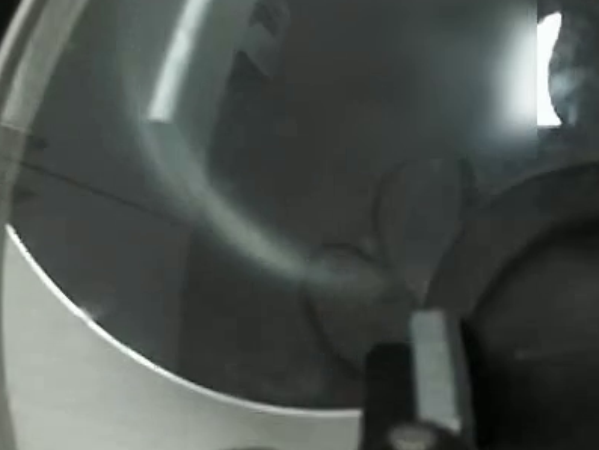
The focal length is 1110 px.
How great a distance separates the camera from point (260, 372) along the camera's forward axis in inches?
9.21

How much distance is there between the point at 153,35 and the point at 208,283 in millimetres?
53

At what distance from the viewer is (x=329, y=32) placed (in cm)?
23.0

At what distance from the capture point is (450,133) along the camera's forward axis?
0.23 meters

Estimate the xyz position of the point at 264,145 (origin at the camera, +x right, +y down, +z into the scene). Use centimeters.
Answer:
(-0.7, -1.6, 23.4)

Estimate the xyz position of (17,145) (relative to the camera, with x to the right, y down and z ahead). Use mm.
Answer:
(-58, -16, 238)

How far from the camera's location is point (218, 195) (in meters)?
0.24

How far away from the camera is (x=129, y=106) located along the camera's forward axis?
9.37 inches

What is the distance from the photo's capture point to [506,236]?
16.2cm

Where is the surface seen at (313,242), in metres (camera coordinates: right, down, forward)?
(0.003, 0.004, 0.231)

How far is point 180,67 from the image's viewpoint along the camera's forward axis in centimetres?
23.6

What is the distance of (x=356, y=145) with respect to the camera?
9.03 inches

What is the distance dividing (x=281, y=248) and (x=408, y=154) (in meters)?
0.03

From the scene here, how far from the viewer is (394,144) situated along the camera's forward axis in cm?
22.7
